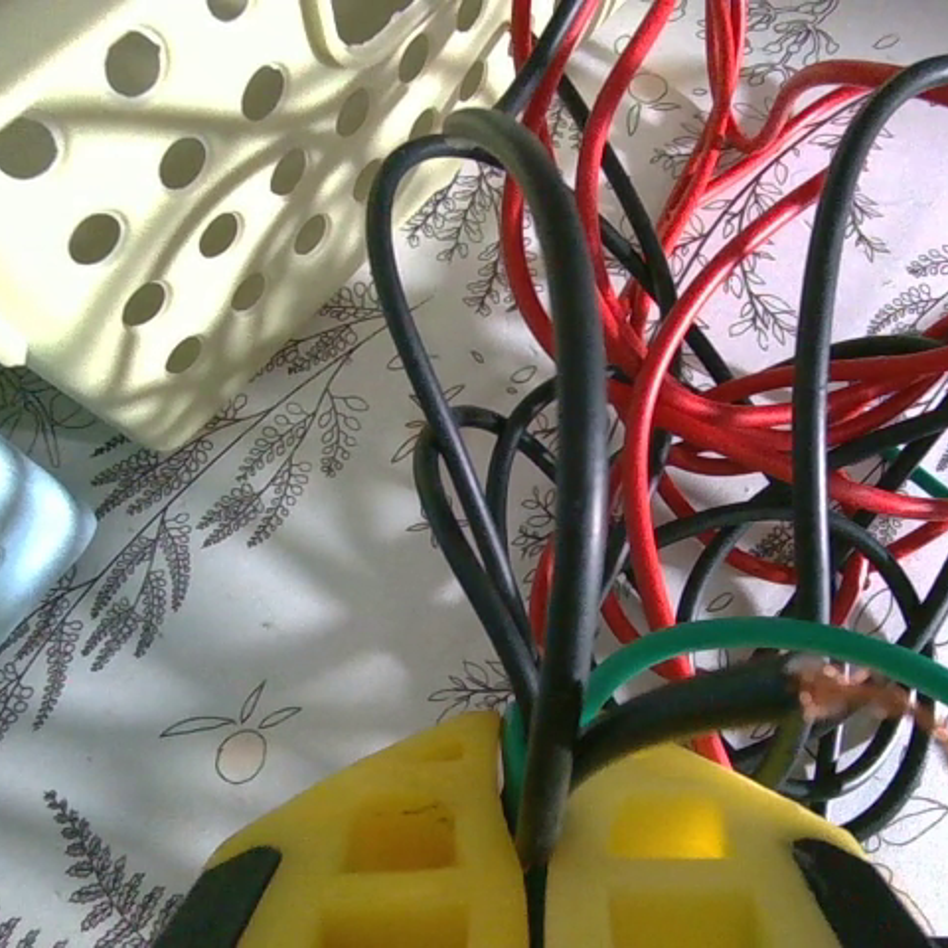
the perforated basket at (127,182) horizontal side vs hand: left
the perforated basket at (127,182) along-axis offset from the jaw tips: 0.027 meters
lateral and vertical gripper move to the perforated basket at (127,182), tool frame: left by 0.049 meters and up by 0.064 meters
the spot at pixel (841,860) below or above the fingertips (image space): below
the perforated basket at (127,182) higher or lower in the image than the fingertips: higher
